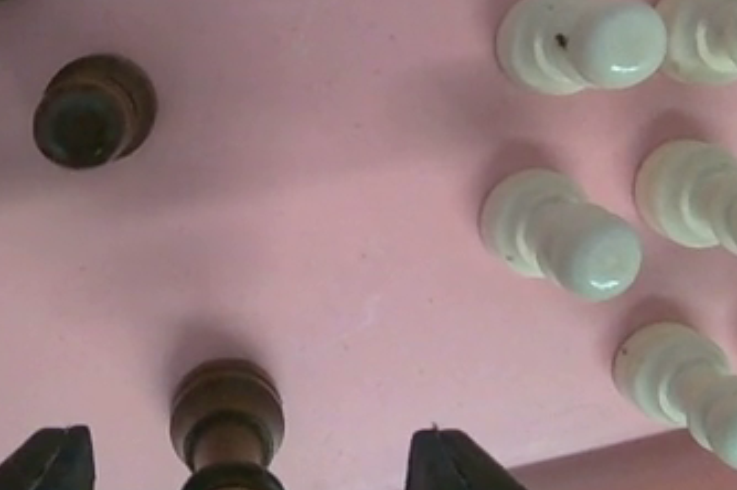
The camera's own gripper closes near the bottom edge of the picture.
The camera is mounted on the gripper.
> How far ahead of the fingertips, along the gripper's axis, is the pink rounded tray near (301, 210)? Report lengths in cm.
4.6 centimetres
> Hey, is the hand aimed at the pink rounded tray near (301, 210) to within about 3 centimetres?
Yes
